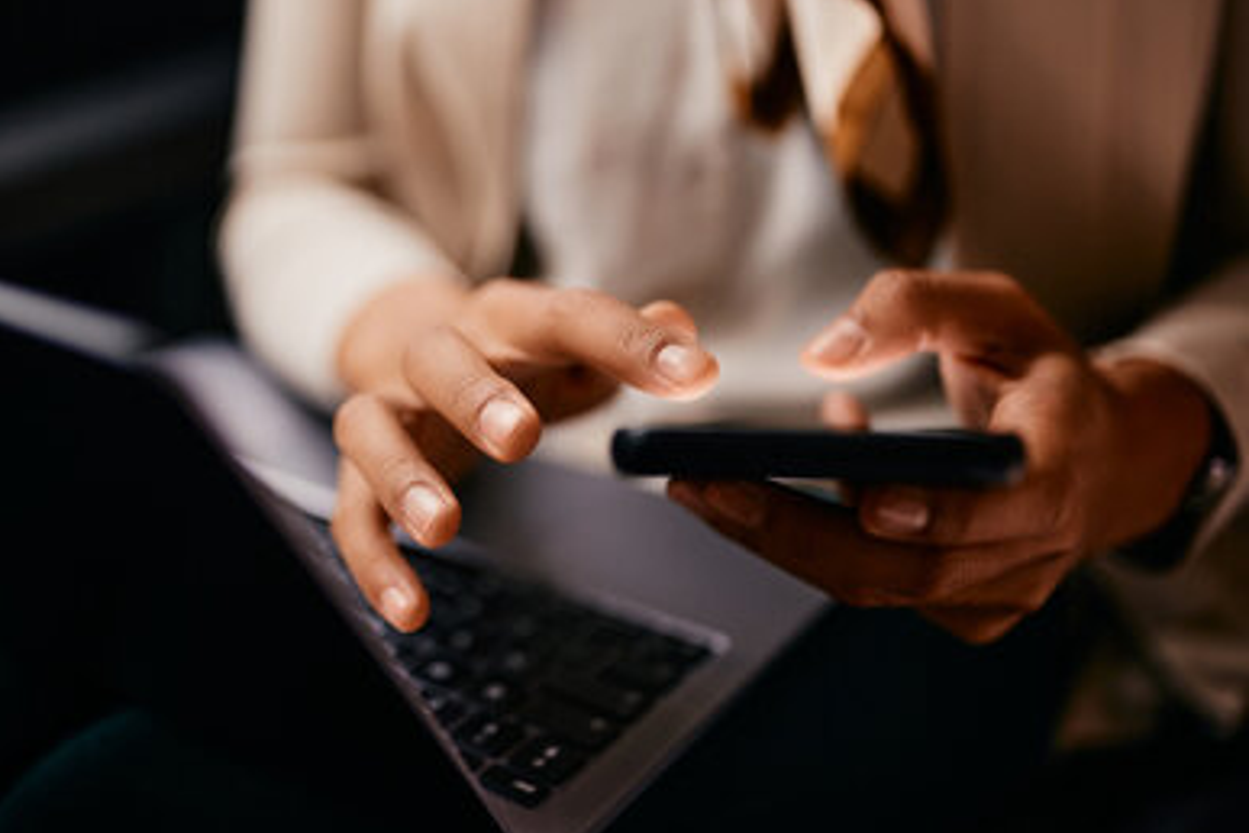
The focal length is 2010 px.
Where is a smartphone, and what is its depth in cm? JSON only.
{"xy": [824, 453], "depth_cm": 57.4}
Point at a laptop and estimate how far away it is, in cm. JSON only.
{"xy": [246, 537], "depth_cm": 59.1}
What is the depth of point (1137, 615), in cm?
87.1
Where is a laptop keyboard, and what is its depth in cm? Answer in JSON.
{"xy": [530, 676], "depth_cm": 73.4}
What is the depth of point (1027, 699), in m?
0.86
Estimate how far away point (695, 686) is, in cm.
73.6
